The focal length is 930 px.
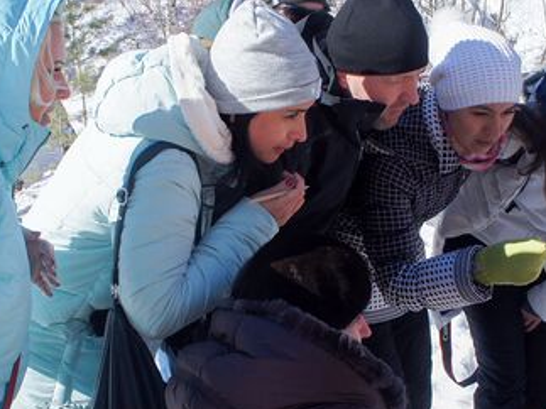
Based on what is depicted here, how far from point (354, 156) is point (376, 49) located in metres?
0.27

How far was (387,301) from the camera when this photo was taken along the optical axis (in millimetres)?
2339

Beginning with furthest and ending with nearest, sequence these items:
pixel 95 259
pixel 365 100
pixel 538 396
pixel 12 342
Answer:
pixel 538 396, pixel 365 100, pixel 95 259, pixel 12 342

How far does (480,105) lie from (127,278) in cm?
105

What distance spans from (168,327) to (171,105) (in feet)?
1.37

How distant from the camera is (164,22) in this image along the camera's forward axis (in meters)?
14.6

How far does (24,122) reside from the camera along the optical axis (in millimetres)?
1585

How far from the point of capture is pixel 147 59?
1918mm

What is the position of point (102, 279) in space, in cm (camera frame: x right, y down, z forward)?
(-34, 15, 185)

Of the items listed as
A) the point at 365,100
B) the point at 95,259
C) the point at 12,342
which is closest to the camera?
the point at 12,342

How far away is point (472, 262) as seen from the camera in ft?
7.32

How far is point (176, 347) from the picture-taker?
1757 millimetres

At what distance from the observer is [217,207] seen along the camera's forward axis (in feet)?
6.15

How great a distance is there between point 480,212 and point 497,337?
0.38 meters

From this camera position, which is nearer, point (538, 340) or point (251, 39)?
point (251, 39)

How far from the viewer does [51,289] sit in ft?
5.82

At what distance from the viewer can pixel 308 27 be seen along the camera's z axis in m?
2.65

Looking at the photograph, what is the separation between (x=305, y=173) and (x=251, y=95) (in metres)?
0.30

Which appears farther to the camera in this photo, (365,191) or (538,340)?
(538,340)

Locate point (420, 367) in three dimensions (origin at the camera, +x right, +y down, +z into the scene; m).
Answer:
(0.41, 0.45, 2.57)

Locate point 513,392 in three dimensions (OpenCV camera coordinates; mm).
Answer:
(702, 551, 2705)

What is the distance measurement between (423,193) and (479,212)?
0.39 m
